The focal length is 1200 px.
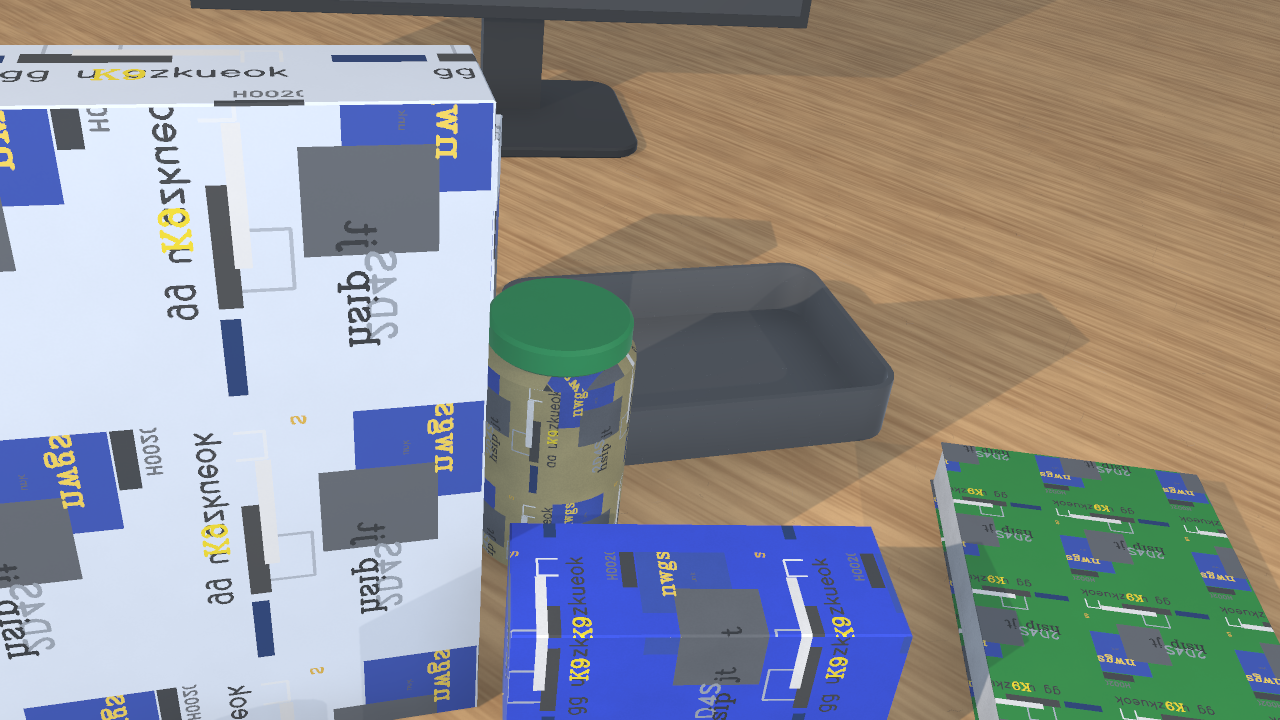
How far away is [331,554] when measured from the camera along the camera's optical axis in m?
0.48

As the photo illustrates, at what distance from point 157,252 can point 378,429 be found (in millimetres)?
106

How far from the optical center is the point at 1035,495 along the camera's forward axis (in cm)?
68.4

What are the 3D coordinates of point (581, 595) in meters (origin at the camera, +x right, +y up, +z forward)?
(-0.024, -0.096, 0.490)

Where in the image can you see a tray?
(743, 357)

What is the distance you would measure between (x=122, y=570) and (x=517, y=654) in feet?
0.51

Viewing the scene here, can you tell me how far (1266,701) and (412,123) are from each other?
475mm

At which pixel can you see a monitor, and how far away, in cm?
(518, 57), 111.2 cm

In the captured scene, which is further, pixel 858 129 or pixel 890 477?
pixel 858 129

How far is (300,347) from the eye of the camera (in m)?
0.43

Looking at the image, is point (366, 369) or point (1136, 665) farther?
point (1136, 665)

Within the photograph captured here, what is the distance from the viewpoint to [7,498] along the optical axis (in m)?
0.43

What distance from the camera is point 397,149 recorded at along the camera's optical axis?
0.40 meters

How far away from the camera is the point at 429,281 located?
0.42 m

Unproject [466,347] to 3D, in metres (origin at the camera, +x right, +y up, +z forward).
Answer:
(-0.064, 0.005, 0.445)

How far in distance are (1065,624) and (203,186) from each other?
17.83 inches

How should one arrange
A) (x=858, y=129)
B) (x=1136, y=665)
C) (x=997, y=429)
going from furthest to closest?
(x=858, y=129)
(x=997, y=429)
(x=1136, y=665)

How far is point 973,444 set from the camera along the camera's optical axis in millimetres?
771

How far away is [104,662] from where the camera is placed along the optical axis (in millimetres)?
481
